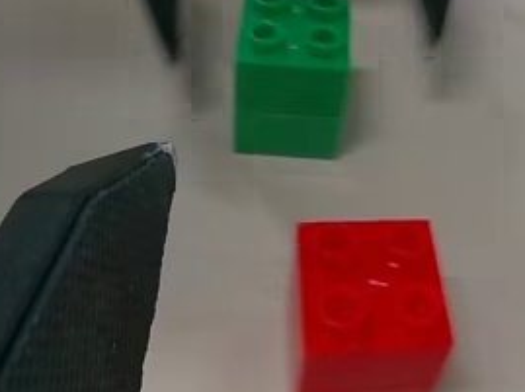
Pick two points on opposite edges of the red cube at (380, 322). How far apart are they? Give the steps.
Actual span ≈ 3.2 cm
Endpoints: (297, 322), (449, 322)
Apparent span = 449 - 297 = 152 px
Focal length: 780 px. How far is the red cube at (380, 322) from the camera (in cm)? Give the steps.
Depth = focal length * actual span / apparent span = 780 * 3.2 / 152 = 16.4 cm
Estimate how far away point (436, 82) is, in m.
0.25
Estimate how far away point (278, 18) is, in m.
0.21
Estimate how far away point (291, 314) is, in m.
0.17
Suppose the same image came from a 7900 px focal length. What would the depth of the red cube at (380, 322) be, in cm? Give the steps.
Depth = focal length * actual span / apparent span = 7900 * 3.2 / 152 = 166.3 cm
